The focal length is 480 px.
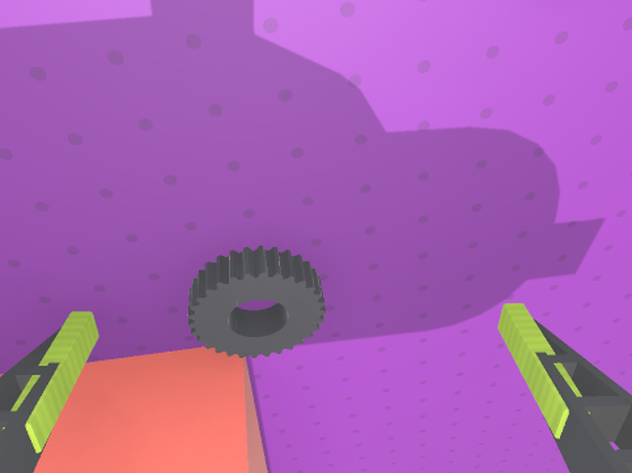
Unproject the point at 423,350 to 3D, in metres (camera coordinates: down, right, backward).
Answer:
(0.036, 0.034, -0.155)

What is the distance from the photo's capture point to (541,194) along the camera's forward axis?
0.114 metres

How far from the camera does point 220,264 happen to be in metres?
0.110

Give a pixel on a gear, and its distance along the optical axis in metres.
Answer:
[254, 284], 0.108 metres

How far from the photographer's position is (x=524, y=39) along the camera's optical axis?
0.282ft

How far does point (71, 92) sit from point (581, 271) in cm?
13.5

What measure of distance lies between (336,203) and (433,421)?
4.84 inches

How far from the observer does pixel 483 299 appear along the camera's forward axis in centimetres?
14.0

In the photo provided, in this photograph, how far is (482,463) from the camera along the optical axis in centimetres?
23.1

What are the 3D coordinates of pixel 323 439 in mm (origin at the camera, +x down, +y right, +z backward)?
(77, 3, -188)

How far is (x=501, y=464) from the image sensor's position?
23.6 centimetres

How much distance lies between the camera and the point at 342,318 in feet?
0.447

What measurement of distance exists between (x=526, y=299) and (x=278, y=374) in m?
0.078

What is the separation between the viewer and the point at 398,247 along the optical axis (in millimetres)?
120
